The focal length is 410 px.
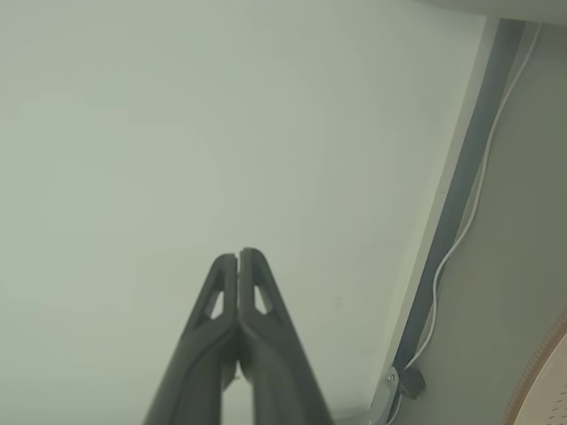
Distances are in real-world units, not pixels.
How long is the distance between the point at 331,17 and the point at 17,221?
0.586 metres

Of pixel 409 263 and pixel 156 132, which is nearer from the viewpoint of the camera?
pixel 156 132

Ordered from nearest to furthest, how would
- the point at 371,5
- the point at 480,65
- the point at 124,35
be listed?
the point at 124,35, the point at 371,5, the point at 480,65

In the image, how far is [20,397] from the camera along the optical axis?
80.5 cm

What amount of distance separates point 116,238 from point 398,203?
1.692 ft

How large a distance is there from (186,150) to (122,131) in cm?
10.2

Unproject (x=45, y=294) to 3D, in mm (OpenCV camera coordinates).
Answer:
(-440, 152, 707)

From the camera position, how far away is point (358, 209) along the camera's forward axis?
77.8cm

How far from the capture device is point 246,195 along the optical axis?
0.711m

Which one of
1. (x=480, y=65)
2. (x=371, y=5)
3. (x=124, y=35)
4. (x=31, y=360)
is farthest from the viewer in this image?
(x=31, y=360)

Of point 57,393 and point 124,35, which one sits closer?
point 124,35

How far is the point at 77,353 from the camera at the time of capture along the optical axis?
31.03 inches

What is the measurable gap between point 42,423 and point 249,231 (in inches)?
26.21

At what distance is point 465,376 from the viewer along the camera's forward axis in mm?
813

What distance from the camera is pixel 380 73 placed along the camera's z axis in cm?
66.5

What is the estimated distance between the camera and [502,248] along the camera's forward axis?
2.369 feet

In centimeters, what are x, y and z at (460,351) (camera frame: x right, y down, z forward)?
(33.8, 27.0, 82.7)

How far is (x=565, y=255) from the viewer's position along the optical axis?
1.978ft

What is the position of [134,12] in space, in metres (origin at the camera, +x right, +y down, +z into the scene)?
(-0.202, -0.270, 0.540)

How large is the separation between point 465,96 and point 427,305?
0.445 metres

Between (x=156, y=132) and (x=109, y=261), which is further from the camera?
(x=109, y=261)

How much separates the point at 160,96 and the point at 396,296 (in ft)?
2.073

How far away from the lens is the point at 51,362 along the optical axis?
0.782 meters
